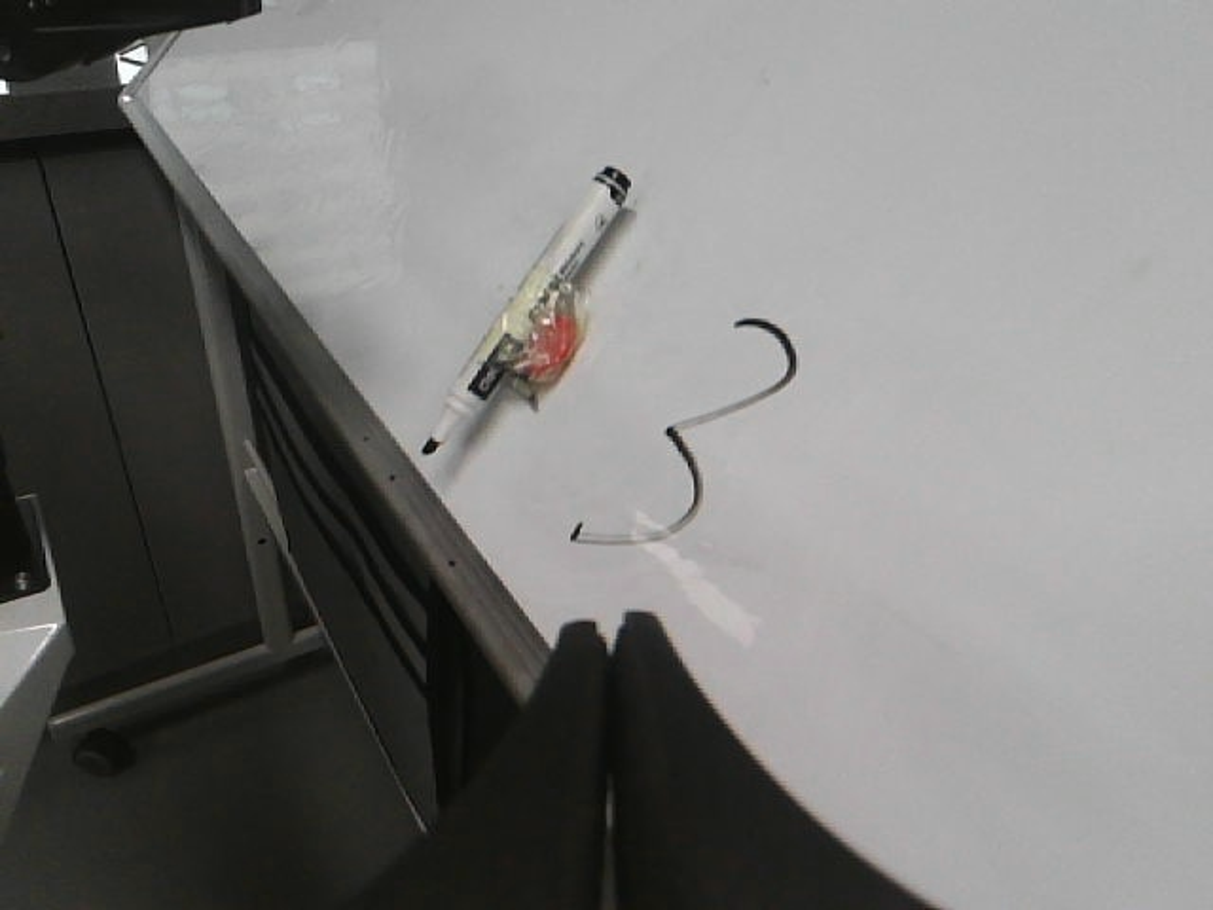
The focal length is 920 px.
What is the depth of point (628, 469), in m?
0.33
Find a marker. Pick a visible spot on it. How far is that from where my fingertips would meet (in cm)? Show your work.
Where the fingertips would meet: at (619, 687), depth ≈ 11.7 cm
Marker: at (558, 264), depth ≈ 36.6 cm
Ahead = object depth - fingertip depth = 36.6 - 11.7 = 24.9 cm
Right of the fingertips ≈ -2.3 cm
Down from the fingertips ≈ -9.9 cm
Distance = √(ahead² + right² + down²) = √(24.9² + (-2.3)² + (-9.9)²) = 26.9 cm
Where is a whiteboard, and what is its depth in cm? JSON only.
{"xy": [937, 582], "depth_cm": 25.3}
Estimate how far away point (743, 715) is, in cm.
27.2
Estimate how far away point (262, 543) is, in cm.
113.6
